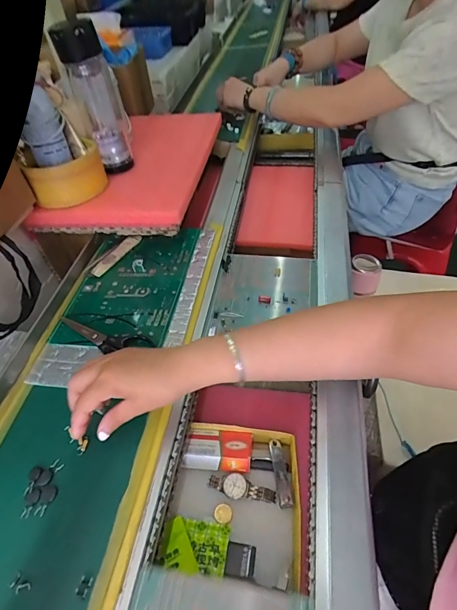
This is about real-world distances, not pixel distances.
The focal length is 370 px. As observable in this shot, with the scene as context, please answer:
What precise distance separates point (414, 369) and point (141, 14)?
1.512 m

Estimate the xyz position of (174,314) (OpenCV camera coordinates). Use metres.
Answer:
(-0.071, 0.013, 0.491)

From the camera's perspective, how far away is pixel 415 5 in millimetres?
809

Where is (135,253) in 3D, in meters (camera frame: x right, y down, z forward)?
(-0.147, -0.082, 0.588)

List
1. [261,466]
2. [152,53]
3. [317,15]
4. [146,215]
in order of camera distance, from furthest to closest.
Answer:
[317,15] → [152,53] → [146,215] → [261,466]

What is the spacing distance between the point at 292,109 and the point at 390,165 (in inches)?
12.22

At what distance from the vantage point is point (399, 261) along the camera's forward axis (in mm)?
1109

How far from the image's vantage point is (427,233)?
39.85 inches

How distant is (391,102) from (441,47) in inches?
4.64

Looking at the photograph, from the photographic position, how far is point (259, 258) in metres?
0.580

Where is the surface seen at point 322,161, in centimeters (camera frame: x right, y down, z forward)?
(18.5, -28.5, 73.5)

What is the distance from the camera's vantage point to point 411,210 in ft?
3.154

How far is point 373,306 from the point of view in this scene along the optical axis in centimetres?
35.6

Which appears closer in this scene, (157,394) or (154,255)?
(157,394)

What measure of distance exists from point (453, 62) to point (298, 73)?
0.398 metres

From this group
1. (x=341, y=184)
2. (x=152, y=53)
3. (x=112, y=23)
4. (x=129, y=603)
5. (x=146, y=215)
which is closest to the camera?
(x=129, y=603)

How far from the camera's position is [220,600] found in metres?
0.302

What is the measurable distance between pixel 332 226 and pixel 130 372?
0.416m

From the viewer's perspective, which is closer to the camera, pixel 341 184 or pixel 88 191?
pixel 88 191

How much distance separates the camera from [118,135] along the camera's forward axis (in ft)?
2.109

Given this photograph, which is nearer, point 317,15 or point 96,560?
point 96,560

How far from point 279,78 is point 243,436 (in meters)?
0.871

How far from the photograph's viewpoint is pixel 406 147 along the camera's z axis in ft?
2.779
